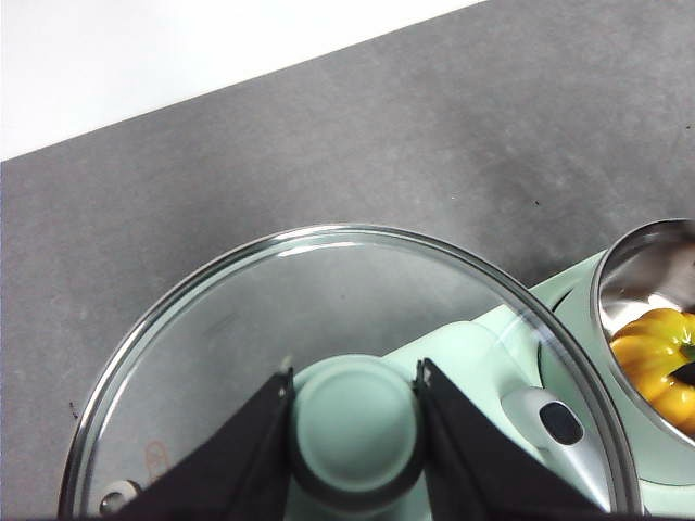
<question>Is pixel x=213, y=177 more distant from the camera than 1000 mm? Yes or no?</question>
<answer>No</answer>
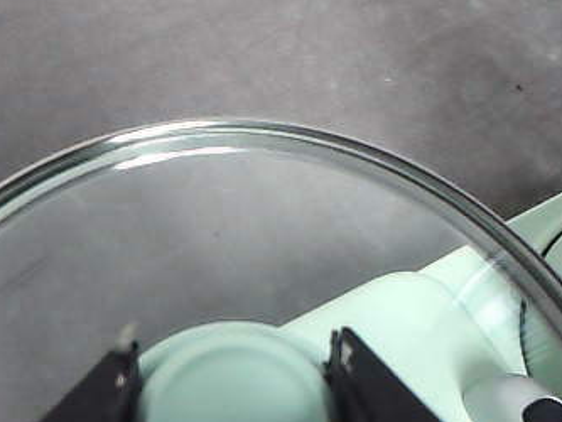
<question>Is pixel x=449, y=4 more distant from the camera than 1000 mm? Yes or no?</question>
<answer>No</answer>
